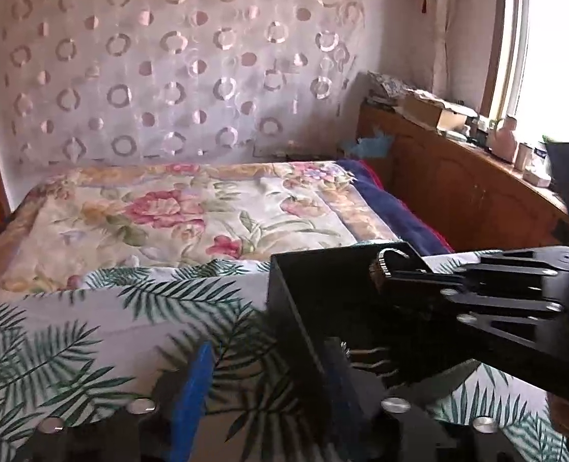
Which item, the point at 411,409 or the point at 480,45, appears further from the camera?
the point at 480,45

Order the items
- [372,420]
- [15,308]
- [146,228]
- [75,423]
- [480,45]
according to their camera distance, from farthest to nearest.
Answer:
1. [480,45]
2. [146,228]
3. [15,308]
4. [75,423]
5. [372,420]

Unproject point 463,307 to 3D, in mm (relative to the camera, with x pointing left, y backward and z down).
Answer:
(-92, -137, 36)

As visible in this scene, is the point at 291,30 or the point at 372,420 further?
the point at 291,30

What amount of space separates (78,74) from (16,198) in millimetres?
918

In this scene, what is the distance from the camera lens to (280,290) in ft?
0.690

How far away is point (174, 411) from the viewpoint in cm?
7.0

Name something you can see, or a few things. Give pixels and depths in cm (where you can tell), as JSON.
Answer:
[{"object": "black jewelry tray", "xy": [295, 307]}, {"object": "floral quilt", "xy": [187, 216], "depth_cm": 91.4}]

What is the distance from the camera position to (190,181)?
3.733 feet

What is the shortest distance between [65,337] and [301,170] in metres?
1.202

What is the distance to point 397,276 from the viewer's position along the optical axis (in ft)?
0.619

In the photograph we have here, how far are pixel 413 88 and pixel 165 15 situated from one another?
156.0 cm

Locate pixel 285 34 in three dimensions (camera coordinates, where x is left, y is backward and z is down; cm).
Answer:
(-1.8, -164.9, -121.0)

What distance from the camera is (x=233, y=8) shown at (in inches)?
58.31

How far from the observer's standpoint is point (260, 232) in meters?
0.882

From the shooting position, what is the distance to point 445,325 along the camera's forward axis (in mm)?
136

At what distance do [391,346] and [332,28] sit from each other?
2051 mm

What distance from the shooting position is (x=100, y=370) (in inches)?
7.20
